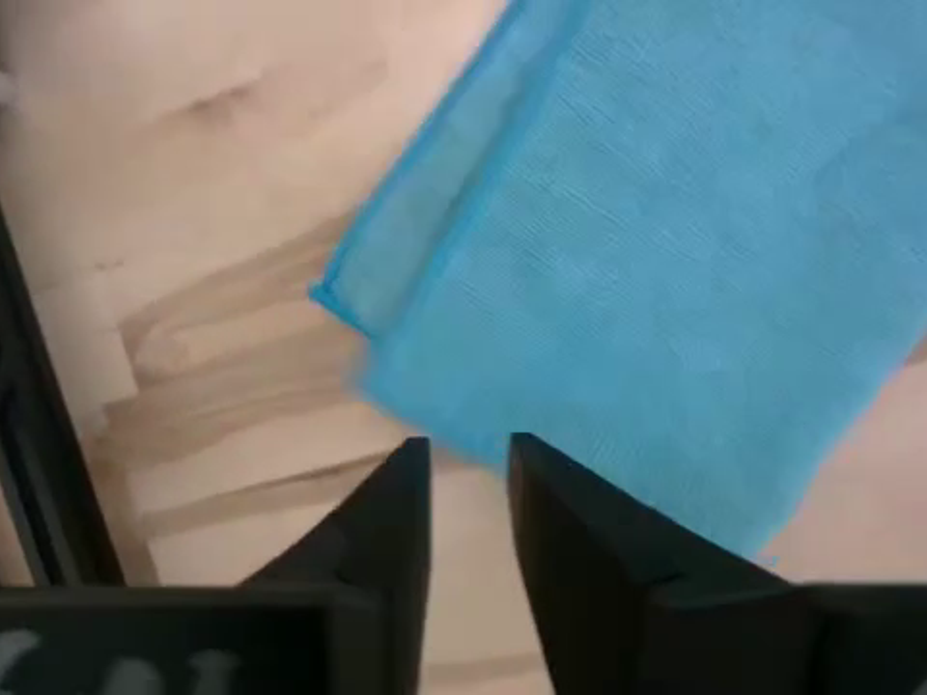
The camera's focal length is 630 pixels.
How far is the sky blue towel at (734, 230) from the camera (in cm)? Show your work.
Physical size ≈ 14.3 cm
Edges: (525, 71), (901, 358)
Apparent size = √((901 - 525)² + (358 - 71)²) = 473 px
Distance from the camera = focal length · physical size / apparent size = 630 · 14.3 / 473 = 19.0 cm
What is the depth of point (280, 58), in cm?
20.8
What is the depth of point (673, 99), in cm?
18.8
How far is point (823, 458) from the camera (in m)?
0.192
